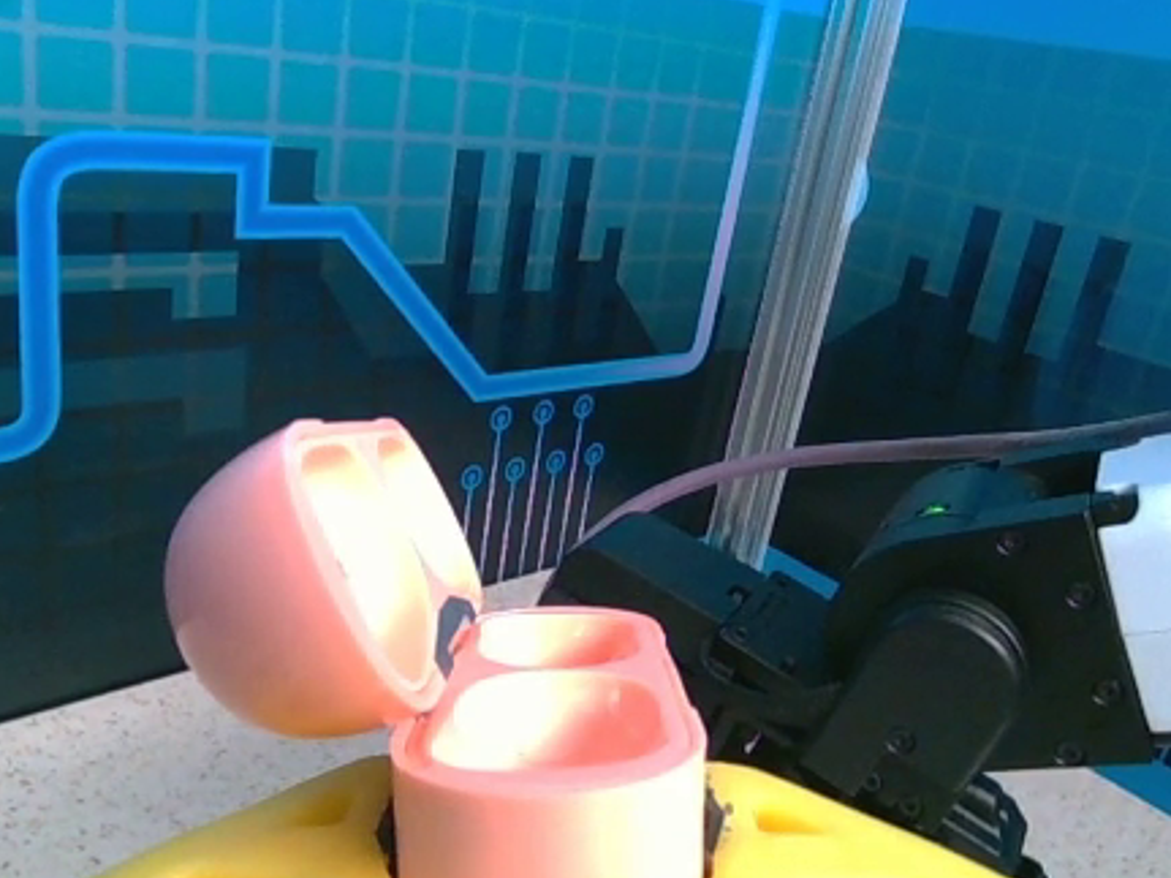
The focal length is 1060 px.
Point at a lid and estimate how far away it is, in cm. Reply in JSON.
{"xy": [311, 607], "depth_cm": 6.9}
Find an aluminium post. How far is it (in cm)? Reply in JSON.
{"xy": [827, 197], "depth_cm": 78.1}
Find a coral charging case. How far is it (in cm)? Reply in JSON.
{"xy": [542, 852], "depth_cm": 6.1}
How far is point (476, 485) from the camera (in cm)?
70.0
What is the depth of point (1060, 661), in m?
0.227
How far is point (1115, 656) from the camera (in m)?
0.221
